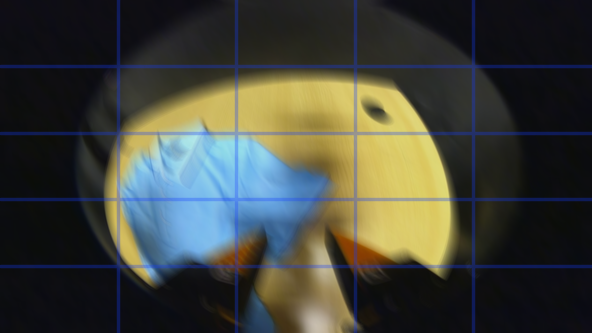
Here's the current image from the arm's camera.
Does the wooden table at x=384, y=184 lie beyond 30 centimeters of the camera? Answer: Nope.
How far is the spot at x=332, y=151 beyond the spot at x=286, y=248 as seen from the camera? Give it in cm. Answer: by 5 centimeters
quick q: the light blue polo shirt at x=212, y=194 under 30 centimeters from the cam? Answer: Yep.
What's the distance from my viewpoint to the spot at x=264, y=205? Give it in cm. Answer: About 18 centimeters from the camera.
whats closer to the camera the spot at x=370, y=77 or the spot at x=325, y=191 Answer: I'd say the spot at x=325, y=191.
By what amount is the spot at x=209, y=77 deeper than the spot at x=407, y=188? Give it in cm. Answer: 6 centimeters farther.
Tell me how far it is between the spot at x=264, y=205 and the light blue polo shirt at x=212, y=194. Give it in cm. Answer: I get 7 centimeters.
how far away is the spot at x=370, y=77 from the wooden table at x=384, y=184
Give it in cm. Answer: Around 30 centimeters, point to point.
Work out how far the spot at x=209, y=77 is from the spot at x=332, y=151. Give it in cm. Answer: Looks like 34 centimeters.
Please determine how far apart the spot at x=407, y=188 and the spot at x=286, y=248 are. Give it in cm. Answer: Somewhere around 20 centimeters.
